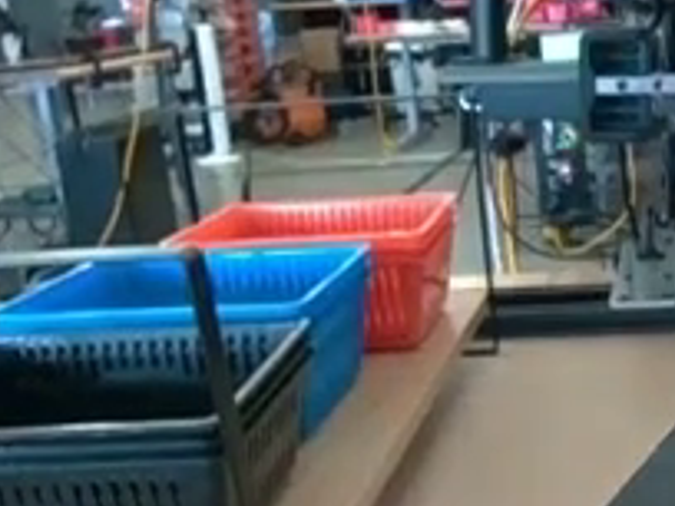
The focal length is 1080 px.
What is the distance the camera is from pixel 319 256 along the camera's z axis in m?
0.63

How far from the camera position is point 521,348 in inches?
27.79

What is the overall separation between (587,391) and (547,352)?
0.241 feet

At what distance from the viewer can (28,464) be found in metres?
0.45

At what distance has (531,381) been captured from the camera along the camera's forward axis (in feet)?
2.14

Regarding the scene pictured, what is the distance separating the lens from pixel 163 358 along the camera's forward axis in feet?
1.83

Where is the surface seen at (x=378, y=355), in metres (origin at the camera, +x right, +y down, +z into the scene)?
(0.026, 0.061, 0.649)

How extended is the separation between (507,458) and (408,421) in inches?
2.17

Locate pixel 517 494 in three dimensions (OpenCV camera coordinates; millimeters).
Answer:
(86, 117, 514)

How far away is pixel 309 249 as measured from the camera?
2.097 ft

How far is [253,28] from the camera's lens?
4304mm

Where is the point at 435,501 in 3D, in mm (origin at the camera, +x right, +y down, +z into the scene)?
(48, 121, 527)

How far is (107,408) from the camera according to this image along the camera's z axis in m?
0.57

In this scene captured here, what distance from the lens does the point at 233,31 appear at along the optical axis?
432.8 cm
